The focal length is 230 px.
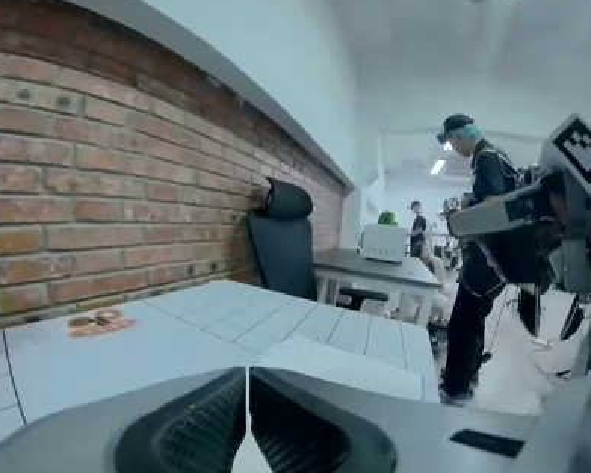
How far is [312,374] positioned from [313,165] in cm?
155.2

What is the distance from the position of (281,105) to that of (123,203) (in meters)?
0.710

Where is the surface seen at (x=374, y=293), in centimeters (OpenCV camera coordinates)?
(40.1, 28.1, 113.5)

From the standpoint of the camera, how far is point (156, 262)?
1.794 feet

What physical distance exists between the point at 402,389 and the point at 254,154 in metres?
0.950

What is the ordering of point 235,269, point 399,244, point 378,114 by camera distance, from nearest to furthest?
point 235,269 → point 399,244 → point 378,114

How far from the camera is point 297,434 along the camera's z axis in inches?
2.67

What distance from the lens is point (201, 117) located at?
0.665 m

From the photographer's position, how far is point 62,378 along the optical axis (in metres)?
0.152

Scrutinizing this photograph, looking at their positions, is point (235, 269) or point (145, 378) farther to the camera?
point (235, 269)

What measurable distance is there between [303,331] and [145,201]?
49.6 cm

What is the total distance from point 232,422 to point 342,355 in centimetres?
30.9

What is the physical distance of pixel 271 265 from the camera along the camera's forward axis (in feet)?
2.868

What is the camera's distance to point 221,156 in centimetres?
77.0

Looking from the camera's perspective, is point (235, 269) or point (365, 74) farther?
point (365, 74)

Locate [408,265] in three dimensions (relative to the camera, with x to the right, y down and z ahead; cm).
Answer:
(80.7, 19.1, 159.3)

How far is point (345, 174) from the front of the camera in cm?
204.4

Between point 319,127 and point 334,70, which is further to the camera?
point 334,70

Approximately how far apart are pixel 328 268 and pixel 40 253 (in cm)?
120.1

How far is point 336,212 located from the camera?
7.814ft

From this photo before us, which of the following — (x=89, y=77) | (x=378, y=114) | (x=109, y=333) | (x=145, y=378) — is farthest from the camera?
(x=378, y=114)

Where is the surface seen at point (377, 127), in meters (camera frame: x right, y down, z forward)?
(0.965, -1.243, 2.549)

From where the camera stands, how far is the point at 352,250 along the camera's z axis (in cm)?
218.9
